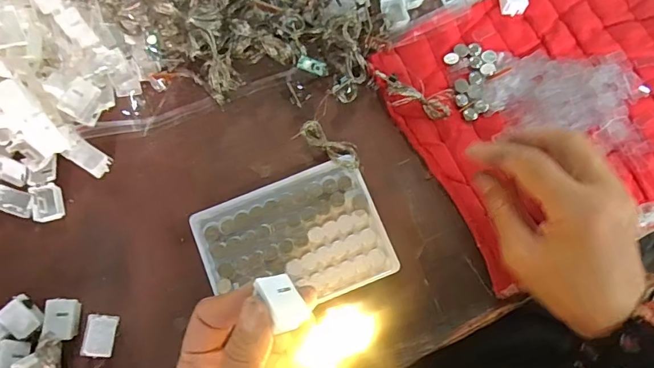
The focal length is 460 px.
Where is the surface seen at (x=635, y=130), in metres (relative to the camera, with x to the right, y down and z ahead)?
(0.236, -0.041, 0.351)

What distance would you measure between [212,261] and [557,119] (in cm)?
27.9

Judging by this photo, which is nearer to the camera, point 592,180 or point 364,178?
point 592,180

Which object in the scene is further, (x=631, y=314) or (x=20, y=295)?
(x=20, y=295)

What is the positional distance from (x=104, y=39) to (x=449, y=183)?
278mm

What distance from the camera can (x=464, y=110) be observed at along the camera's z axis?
35.5 cm

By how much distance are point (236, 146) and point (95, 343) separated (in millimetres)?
169

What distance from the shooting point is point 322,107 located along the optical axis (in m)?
0.350

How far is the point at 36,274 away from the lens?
33.8cm

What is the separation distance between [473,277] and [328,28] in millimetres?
219

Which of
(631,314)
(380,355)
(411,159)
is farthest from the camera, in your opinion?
(411,159)

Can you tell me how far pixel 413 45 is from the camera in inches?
14.48

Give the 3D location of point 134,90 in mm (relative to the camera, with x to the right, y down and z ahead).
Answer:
(-150, -73, 357)

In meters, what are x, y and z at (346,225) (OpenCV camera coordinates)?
(0.015, 0.031, 0.340)

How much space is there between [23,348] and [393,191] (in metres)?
0.282

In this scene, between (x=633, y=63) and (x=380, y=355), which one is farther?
(x=633, y=63)

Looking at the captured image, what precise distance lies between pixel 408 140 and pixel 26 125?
0.901ft

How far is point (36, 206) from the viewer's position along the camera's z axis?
0.338 m

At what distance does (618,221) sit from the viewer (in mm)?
247

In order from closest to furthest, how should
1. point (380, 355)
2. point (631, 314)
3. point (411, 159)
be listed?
point (631, 314) → point (380, 355) → point (411, 159)

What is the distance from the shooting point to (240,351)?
0.217 m

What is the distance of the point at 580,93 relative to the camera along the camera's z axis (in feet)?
1.161

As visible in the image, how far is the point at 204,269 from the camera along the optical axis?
0.329 metres
